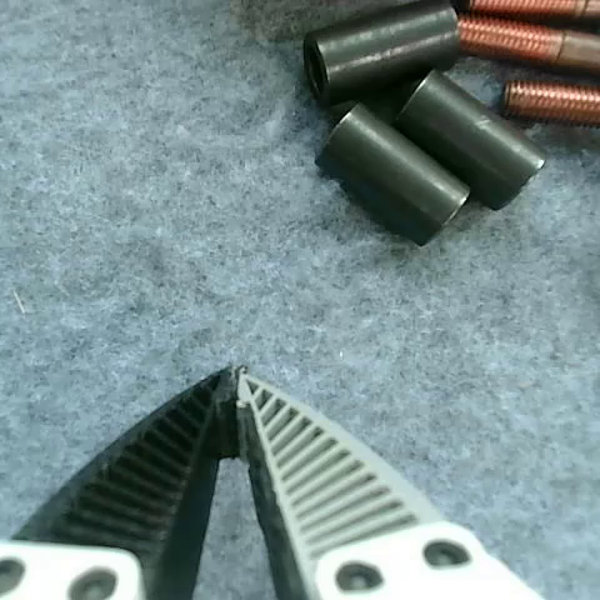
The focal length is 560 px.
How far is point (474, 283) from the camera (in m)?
0.142
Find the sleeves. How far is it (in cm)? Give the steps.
Pixel: (420, 139)
Endpoints: (413, 89), (522, 187)
Apparent span = sqrt((522 - 413)^2 + (187 - 89)^2) = 147 px
Real span ≈ 3.4 cm
Distance = focal length * real span / apparent span = 560 * 3.4 / 147 = 13.0 cm
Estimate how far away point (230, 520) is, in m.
0.134
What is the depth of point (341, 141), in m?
0.130
